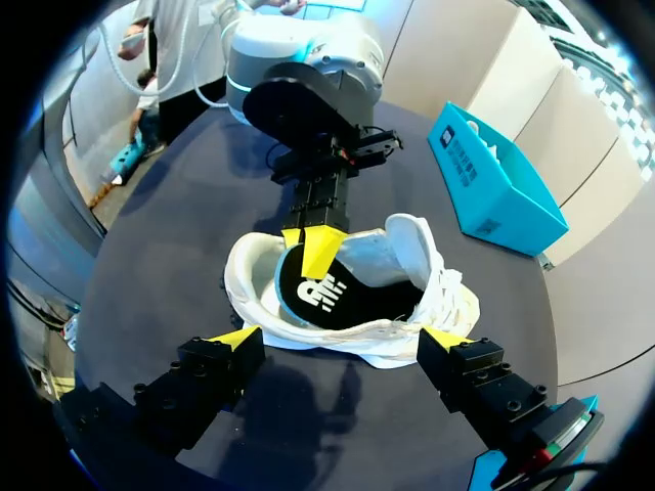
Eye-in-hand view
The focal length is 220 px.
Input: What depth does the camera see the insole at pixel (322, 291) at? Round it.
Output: 16 cm
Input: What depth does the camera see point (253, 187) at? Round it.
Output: 31 cm
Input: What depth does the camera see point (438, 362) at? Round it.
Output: 8 cm
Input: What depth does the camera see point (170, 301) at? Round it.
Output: 20 cm
